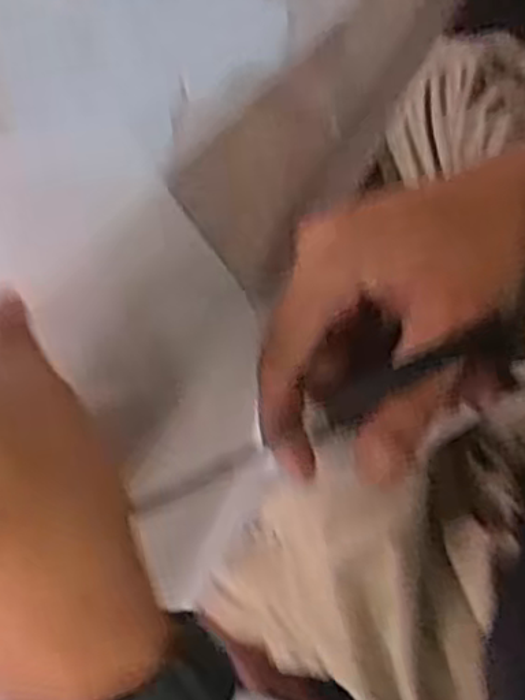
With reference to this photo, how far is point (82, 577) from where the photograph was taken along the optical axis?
0.695ft

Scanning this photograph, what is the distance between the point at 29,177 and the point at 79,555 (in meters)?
0.169

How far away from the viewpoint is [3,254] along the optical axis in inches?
12.64

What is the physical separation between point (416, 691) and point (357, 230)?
0.942ft

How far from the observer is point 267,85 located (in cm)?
34.5

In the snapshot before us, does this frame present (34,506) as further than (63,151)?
No

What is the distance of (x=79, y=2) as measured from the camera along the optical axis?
0.371 meters

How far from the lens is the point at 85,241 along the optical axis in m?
0.327

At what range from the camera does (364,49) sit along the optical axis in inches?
13.82

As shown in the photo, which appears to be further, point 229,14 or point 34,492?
point 229,14

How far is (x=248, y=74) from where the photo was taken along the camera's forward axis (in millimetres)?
347

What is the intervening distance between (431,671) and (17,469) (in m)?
0.336

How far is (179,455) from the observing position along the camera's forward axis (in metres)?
0.302

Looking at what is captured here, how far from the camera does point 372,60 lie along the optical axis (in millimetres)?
350

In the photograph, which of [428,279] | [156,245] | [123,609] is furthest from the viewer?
[156,245]

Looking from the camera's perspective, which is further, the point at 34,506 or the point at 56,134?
the point at 56,134

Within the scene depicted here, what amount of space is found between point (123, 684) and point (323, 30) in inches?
9.75

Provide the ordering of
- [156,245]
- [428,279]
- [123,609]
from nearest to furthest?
1. [123,609]
2. [428,279]
3. [156,245]

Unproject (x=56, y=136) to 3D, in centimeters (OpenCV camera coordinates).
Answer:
(-7.4, -7.6, 34.6)

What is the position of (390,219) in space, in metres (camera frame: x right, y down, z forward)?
(0.042, -0.042, 0.308)

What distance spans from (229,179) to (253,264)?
3.3 cm

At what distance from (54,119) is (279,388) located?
0.433 feet

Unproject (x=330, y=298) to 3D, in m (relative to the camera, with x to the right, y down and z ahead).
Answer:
(0.022, -0.016, 0.306)
